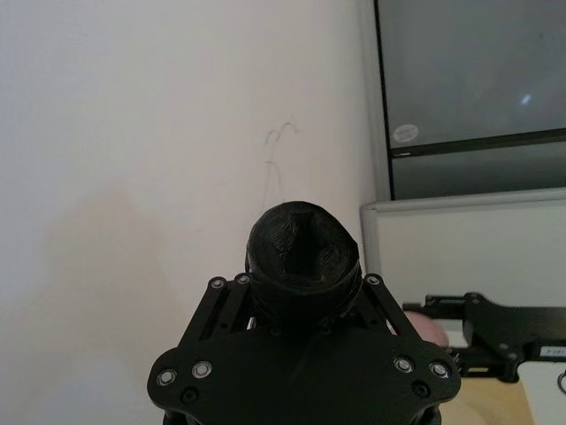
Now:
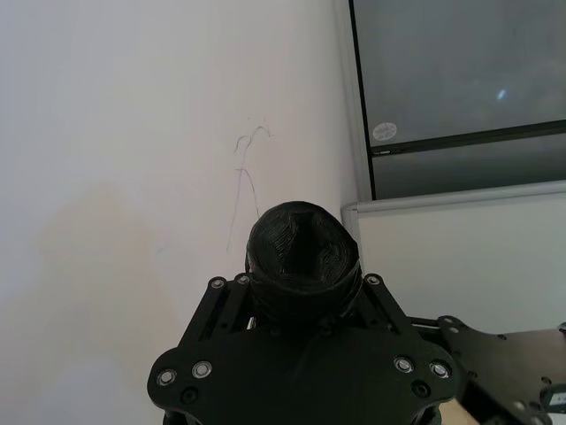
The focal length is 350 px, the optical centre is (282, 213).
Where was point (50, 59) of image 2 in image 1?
[123, 56]
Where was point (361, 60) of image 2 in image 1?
[384, 62]
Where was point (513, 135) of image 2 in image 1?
[536, 140]
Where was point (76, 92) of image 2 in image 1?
[140, 85]
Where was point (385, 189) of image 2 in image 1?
[403, 190]
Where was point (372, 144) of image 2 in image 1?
[393, 146]
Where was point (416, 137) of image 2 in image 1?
[436, 140]
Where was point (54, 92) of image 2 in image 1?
[124, 84]
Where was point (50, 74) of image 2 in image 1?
[122, 69]
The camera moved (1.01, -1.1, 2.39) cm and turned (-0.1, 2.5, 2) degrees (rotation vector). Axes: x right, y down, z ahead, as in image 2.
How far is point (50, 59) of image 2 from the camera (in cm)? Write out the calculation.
In image 1: (123, 56)
Lens distortion: small
With the camera's turn undone = (123, 56) rotated by (0.1, -2.5, -2) degrees = (98, 58)
Disparity in x = 98 - 50 = 48 px
Pixels from centre = 98 - 282 = -184 px
Depth = (focal length · move right - pixels from centre · move ahead) / disparity = (350 · 1.01 - (-184) · 2.39) / 48 = (353.5 - (-439.76)) / 48 = 793.26 / 48 = 16.5 cm
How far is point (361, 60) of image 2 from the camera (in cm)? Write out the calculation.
In image 1: (384, 62)
Lens distortion: small
With the camera's turn undone = (384, 62) rotated by (0.1, -2.5, -2) degrees = (362, 60)
Disparity in x = 362 - 361 = 1 px, too small to triangulate
Depth ≈ 119.1 cm
